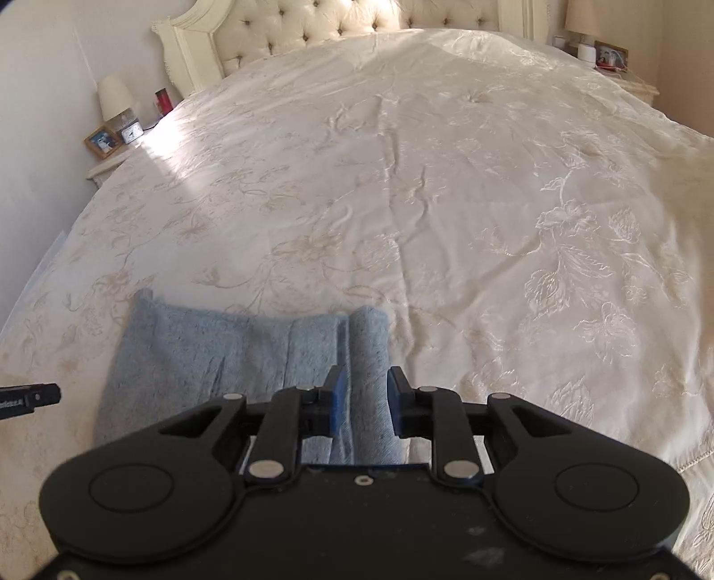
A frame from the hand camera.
Is the tufted headboard at (313, 31) or the pants at (214, 352) the nearer one? Answer: The pants
Checking: how far is the embroidered bedspread at (469, 200) from my camera right now, in inches? Answer: Around 16.8 in
which is nearer, the spot at (625, 225) or the spot at (206, 386) Answer: The spot at (206, 386)
